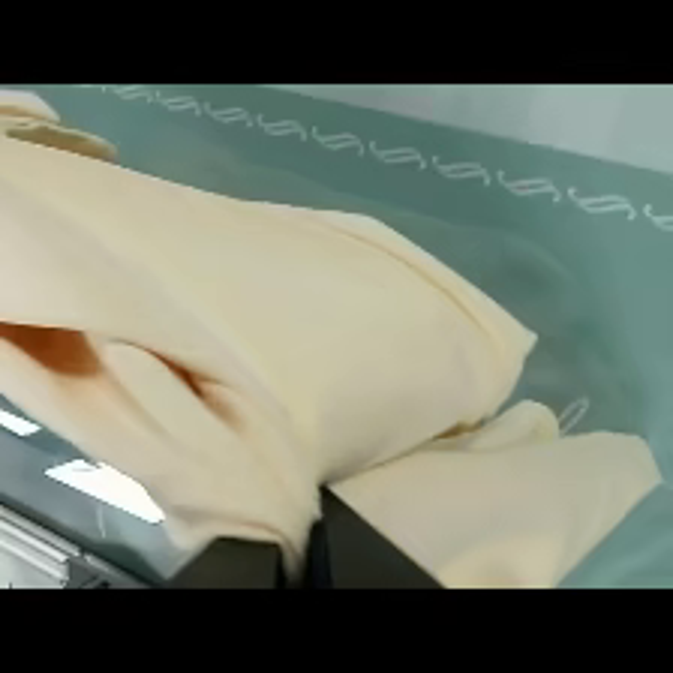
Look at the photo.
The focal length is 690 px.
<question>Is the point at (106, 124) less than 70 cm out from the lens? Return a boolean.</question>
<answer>True</answer>
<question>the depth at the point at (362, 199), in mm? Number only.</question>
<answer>378</answer>
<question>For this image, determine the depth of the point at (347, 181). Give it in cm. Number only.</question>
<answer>38.0</answer>
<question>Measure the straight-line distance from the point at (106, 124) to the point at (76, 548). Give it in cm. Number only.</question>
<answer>29.8</answer>
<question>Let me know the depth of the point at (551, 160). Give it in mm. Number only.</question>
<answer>336</answer>
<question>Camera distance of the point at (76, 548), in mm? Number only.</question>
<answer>508</answer>
